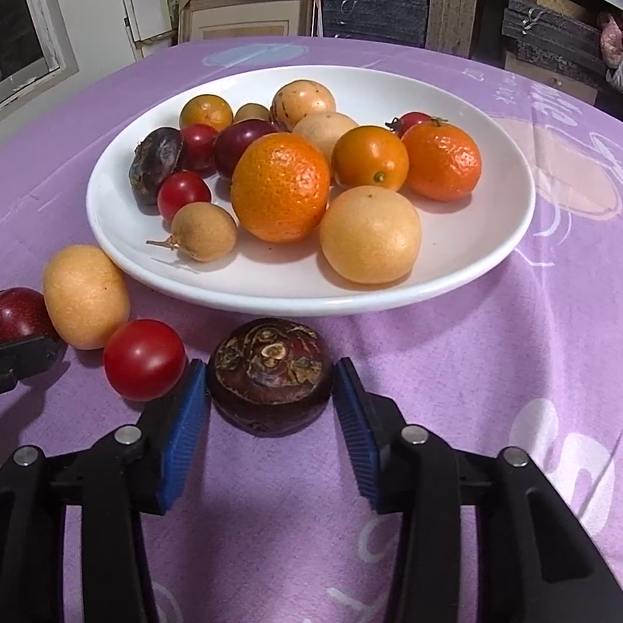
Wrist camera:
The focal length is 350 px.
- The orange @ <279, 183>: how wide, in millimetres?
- It measures about 41 millimetres.
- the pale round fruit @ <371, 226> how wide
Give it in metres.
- Looks like 0.041 metres.
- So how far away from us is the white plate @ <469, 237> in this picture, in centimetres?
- The white plate @ <469, 237> sits about 14.5 centimetres away.
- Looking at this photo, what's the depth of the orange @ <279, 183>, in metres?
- Close to 0.135 metres.
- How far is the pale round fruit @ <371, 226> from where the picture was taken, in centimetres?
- Close to 12.6 centimetres.
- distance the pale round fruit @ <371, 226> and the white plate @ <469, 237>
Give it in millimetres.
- Approximately 60 millimetres.
